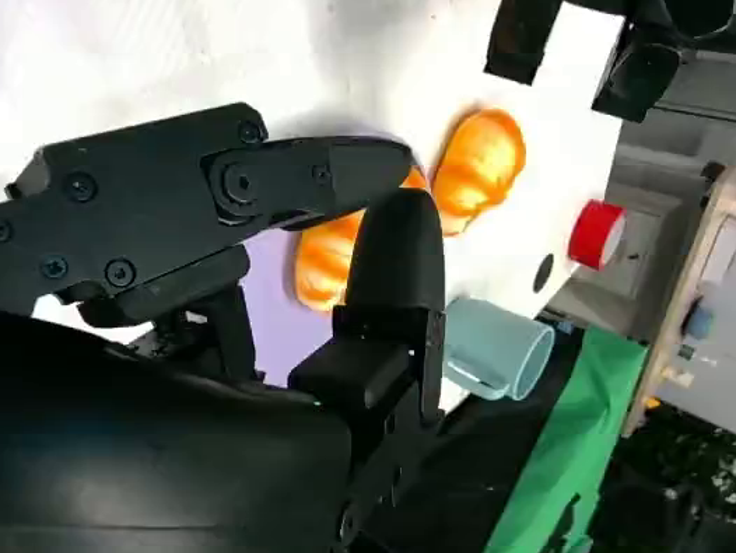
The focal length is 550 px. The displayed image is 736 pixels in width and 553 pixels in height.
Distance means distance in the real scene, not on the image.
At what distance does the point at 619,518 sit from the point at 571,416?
1.373 meters

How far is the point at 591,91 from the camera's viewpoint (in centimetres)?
64.2

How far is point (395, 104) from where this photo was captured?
0.366 metres

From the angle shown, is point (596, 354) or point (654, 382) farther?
point (654, 382)

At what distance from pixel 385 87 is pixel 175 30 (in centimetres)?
15.1

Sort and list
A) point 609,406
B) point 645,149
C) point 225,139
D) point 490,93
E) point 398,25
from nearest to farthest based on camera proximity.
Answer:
point 225,139 < point 398,25 < point 490,93 < point 609,406 < point 645,149

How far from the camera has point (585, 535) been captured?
1.494m

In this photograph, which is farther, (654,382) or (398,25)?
(654,382)

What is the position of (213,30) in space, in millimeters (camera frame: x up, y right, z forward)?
(108, -68, 245)

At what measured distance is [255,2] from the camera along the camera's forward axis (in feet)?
0.839

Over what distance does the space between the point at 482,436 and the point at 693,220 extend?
1196 mm

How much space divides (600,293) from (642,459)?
2.601m

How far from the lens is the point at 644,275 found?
196.0cm

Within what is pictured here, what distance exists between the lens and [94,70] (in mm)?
212

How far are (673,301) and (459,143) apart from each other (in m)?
1.745

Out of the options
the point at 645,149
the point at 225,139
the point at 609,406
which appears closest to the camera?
the point at 225,139

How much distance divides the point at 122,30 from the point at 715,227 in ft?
6.493

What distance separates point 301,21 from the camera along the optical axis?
0.921ft

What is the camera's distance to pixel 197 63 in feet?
0.803

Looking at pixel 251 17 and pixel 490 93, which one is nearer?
pixel 251 17

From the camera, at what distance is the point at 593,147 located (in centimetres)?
71.4

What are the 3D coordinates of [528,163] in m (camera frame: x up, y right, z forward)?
(0.117, 0.165, 0.576)

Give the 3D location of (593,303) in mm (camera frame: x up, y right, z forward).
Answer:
(-105, 876, 2137)
